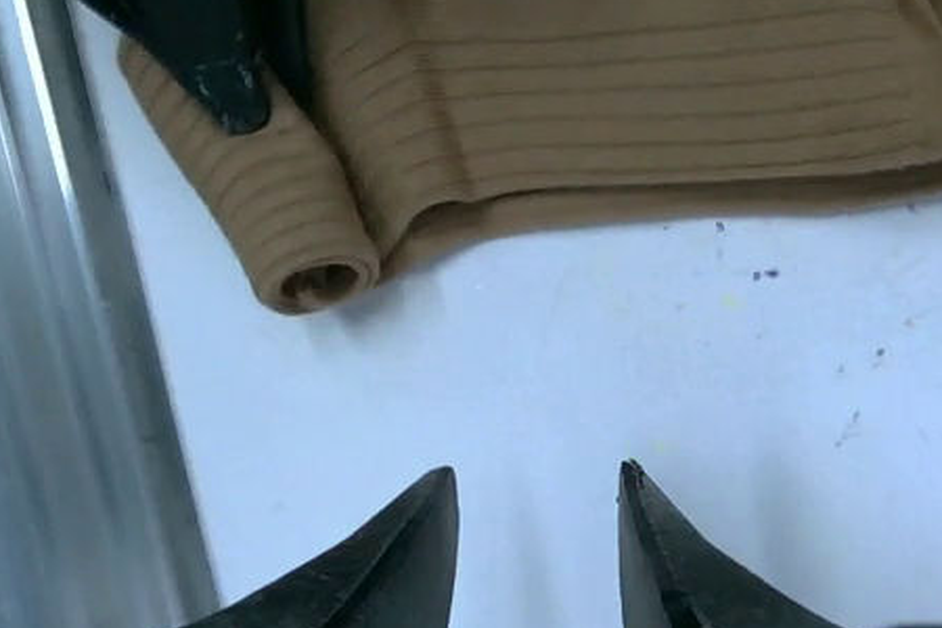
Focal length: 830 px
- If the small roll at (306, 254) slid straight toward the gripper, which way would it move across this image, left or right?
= right
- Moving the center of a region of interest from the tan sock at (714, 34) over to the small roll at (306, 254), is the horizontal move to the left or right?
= left
